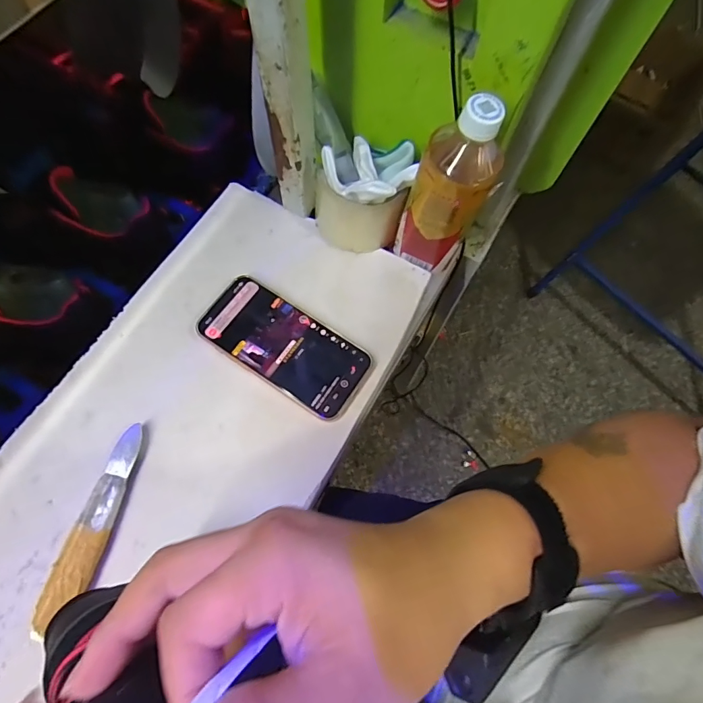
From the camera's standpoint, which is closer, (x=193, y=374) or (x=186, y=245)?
(x=193, y=374)

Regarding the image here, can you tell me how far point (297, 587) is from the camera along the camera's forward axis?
148mm

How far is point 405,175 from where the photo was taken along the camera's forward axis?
41.7 centimetres

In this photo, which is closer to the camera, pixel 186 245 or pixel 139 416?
pixel 139 416

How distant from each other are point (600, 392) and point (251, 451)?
1329mm

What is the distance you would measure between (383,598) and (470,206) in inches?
12.55

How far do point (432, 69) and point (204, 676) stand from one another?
41.9 centimetres

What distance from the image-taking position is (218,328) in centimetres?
41.8

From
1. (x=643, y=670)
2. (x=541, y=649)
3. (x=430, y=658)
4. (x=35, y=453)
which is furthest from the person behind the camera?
(x=35, y=453)

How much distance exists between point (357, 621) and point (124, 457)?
30.5 cm

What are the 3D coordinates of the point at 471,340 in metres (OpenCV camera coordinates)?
(0.387, -0.036, 1.377)

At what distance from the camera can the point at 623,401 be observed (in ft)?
4.497

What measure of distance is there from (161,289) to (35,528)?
24.1 centimetres

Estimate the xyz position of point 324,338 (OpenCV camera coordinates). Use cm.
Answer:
(-2.7, -1.3, 42.2)

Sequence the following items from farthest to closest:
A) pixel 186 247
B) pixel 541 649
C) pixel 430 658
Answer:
pixel 186 247 → pixel 541 649 → pixel 430 658

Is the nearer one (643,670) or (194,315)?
(643,670)

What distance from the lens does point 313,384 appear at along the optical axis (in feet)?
1.328

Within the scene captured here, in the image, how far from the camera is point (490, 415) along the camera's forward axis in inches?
49.92

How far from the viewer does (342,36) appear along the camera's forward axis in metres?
0.375

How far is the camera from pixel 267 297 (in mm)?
432

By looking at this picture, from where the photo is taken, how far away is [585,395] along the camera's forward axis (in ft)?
4.556

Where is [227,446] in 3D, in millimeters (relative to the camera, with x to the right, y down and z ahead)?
(-114, 88, 394)

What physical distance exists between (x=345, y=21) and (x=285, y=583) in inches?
16.51
